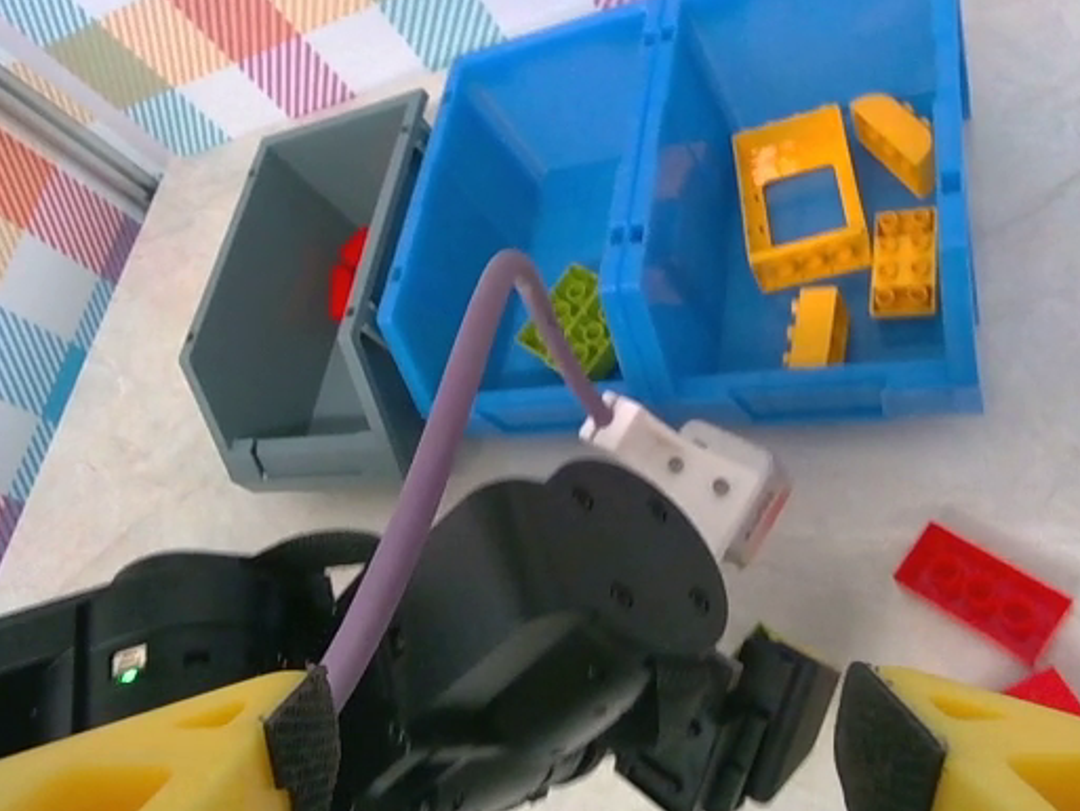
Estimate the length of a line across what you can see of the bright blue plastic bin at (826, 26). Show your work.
Actual size ≈ 15.3 cm
Edges: (635, 174), (964, 160)
Size in the image = √((964 − 635)² + (174 − 160)²) = 329 px
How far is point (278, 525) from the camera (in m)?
0.597
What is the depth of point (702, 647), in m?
0.189
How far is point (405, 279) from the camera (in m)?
0.476
